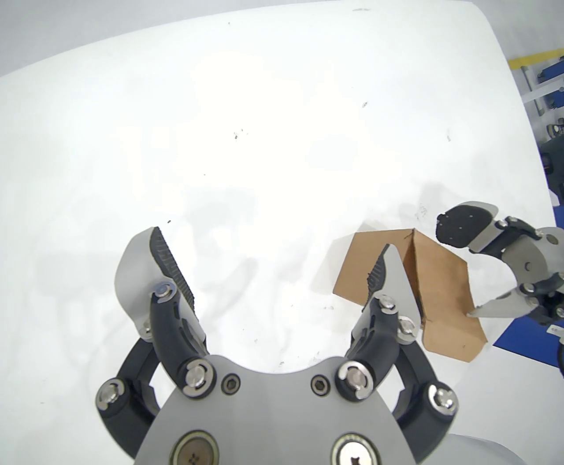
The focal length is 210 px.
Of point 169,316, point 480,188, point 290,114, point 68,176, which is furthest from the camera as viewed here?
point 480,188

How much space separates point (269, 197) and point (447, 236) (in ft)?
0.623

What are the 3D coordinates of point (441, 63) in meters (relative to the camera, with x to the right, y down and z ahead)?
(0.270, -0.283, 0.311)

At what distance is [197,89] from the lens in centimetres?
21.0

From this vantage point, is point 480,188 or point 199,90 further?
point 480,188

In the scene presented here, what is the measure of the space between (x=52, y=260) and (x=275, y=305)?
0.698 feet

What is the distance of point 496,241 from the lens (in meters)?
0.188

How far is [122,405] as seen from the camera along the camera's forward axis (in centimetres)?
6.3

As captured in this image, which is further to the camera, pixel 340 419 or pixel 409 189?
pixel 409 189

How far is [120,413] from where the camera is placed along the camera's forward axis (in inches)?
2.43

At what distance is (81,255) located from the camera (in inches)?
7.10

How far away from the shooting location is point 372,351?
2.77 inches

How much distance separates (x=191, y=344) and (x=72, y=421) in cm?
23.1

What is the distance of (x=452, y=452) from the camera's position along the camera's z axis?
322 mm

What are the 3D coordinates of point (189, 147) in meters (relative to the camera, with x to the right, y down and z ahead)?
(-0.085, -0.090, 0.208)

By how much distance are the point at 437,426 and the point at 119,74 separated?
0.322 meters

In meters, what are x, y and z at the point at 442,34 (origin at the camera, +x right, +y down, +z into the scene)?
(0.282, -0.344, 0.315)

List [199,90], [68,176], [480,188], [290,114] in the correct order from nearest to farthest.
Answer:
[68,176]
[199,90]
[290,114]
[480,188]

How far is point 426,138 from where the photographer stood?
0.977ft

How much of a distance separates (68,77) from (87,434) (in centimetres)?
33.7

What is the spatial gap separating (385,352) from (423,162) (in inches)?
12.67

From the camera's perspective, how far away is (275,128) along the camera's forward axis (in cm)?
23.4

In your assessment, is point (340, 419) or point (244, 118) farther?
point (244, 118)
